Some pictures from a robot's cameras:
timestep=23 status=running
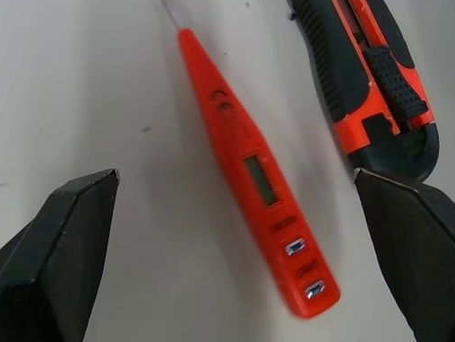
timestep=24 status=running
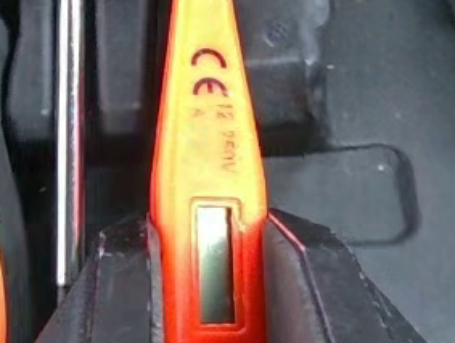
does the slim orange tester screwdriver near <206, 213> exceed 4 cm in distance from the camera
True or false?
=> true
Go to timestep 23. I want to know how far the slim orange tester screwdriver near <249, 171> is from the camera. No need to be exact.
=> 12 cm
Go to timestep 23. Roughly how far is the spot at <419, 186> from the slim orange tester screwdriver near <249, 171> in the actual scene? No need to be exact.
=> 5 cm
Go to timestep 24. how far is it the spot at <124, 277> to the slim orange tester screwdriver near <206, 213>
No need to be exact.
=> 2 cm
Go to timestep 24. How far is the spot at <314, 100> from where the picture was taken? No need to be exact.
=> 11 cm
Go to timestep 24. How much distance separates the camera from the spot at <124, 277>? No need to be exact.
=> 8 cm
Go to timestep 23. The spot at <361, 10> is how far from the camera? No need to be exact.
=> 14 cm
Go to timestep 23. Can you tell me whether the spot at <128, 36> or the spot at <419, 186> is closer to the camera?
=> the spot at <419, 186>
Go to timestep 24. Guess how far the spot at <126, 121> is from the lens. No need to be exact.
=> 11 cm
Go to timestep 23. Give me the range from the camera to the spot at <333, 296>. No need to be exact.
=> 12 cm
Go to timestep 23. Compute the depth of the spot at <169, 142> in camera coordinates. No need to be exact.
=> 12 cm
